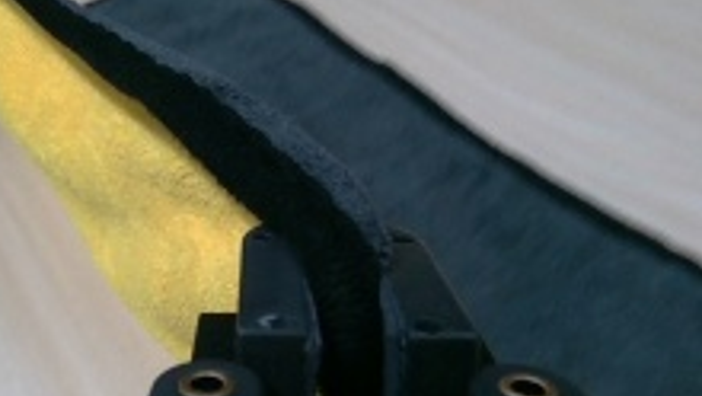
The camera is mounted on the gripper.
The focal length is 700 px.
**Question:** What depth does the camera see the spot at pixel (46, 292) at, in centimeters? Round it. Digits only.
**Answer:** 27

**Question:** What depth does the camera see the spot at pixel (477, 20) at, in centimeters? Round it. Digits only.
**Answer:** 38

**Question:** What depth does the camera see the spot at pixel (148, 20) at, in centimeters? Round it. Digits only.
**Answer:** 40

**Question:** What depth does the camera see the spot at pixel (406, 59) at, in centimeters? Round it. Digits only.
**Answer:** 36

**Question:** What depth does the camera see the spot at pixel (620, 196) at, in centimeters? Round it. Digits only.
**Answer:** 28

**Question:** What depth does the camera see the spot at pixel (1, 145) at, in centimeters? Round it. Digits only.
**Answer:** 33

